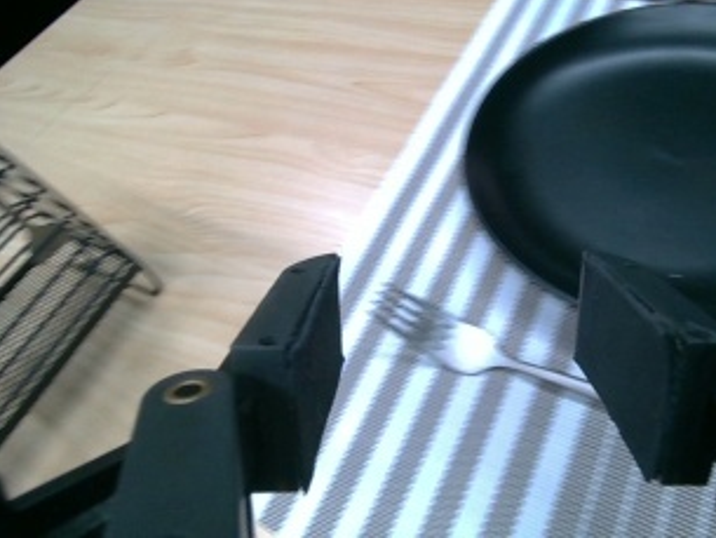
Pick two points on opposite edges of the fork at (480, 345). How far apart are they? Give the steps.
True size ≈ 2.3 cm
Edges: (468, 373), (488, 331)
Size in pixels = √((488 - 468)² + (373 - 331)²) = 47 px
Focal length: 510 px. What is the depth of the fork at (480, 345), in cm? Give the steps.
Depth = focal length × true size / size in pixels = 510 × 2.3 / 47 = 25.0 cm
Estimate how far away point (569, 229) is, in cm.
25.3
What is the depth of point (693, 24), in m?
0.290
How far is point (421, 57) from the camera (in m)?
0.370
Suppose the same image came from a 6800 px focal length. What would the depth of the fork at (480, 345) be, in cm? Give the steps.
Depth = focal length × true size / size in pixels = 6800 × 2.3 / 47 = 332.8 cm
